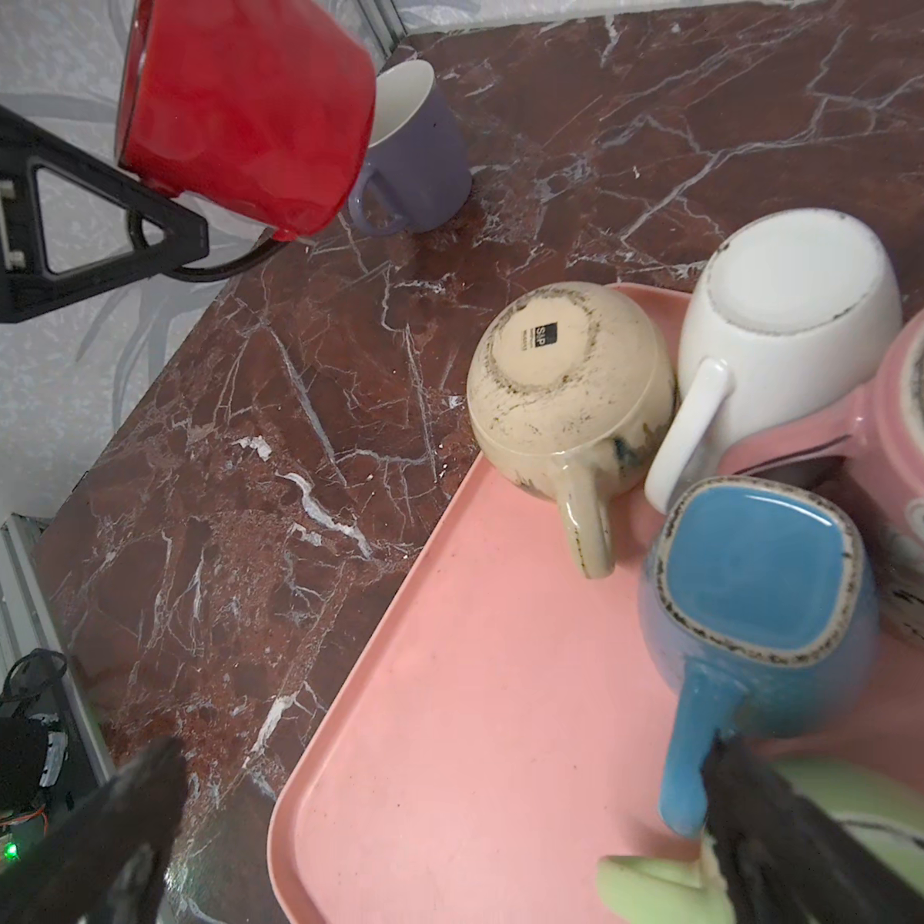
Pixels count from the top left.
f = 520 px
If the gripper moves 20 cm straight forward, do its fingertips undershoot the position level with the tray @ (481, 768)? Answer: no
Which is it for the tray @ (481, 768) to reach the blue mug @ (758, 607): farther from the camera, or closer to it? Answer: closer
Should the robot shift its gripper right or left to make more space between the gripper and the red mug @ (250, 82)? Answer: right
